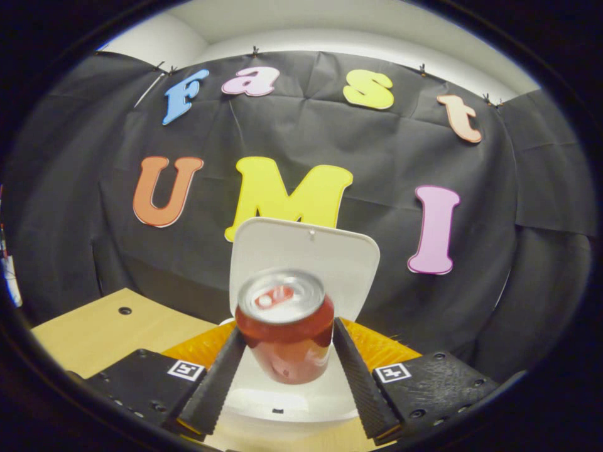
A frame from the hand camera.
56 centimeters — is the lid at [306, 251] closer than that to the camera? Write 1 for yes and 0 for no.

1

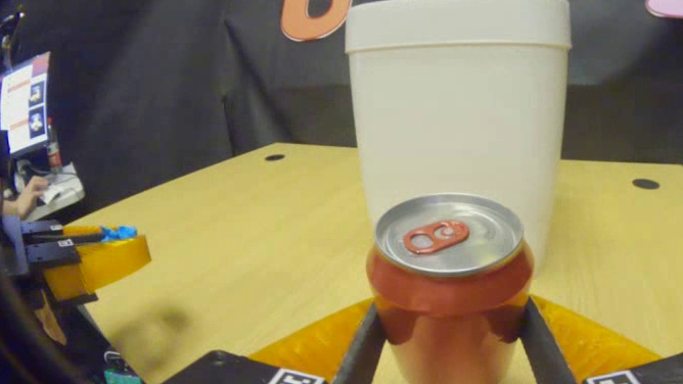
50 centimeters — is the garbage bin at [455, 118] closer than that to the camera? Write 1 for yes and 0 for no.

1

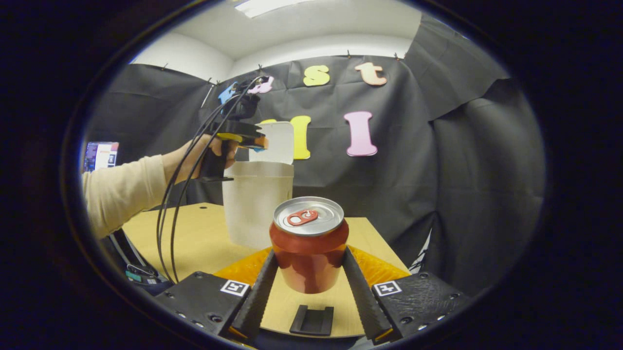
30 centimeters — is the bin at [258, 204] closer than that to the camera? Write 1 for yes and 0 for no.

0

